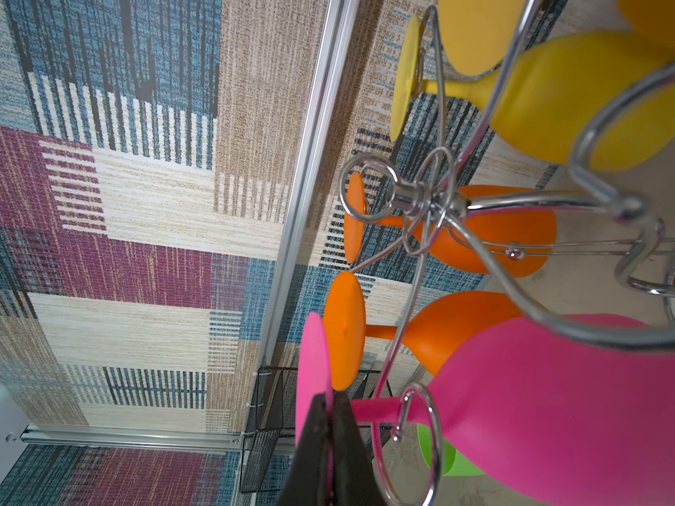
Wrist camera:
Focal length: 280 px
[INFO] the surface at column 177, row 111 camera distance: 0.362 m.
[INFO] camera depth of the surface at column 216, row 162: 0.405 m.
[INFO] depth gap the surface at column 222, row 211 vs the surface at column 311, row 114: 0.112 m.
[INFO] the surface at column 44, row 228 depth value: 0.418 m.
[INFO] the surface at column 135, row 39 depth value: 0.316 m.
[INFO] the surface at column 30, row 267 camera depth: 0.450 m.
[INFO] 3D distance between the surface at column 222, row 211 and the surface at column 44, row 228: 0.266 m.
